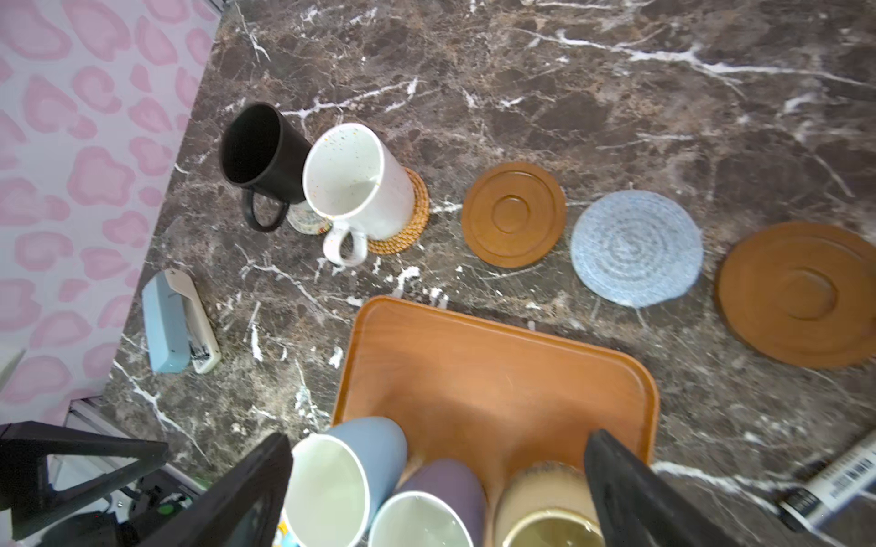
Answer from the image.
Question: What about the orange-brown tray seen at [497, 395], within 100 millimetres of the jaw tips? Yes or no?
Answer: No

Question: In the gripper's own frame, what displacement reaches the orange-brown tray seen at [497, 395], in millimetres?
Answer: right 62, down 154 and forward 165

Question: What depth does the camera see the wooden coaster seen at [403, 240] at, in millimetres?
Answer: 369

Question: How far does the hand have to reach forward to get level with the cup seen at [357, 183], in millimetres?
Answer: 314

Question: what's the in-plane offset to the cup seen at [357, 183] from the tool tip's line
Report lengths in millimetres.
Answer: left 95 and up 14

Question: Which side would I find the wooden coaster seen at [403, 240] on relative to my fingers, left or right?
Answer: left

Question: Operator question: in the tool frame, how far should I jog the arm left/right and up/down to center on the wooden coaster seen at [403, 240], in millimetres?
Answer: left 40 and down 43

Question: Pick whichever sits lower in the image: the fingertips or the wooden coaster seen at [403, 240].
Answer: The fingertips

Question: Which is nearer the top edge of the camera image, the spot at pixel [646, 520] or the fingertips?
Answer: The fingertips

